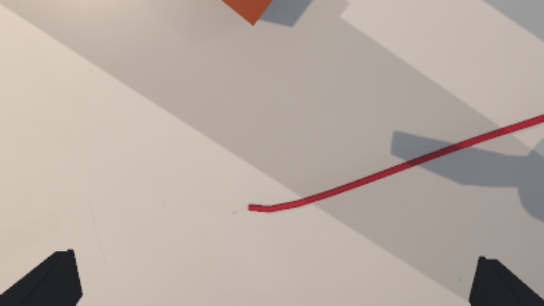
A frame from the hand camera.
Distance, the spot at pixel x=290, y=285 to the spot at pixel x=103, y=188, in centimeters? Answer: Close to 15.4 cm.
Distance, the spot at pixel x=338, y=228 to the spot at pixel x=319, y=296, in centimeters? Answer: Close to 6.4 cm.
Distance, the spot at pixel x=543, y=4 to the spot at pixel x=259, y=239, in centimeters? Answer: Close to 23.1 cm.
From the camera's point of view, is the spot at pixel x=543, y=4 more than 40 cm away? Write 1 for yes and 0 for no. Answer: 0
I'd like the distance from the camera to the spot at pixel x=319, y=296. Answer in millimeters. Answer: Maybe 327 mm.
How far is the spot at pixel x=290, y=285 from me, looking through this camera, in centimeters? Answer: Its depth is about 32.4 cm.
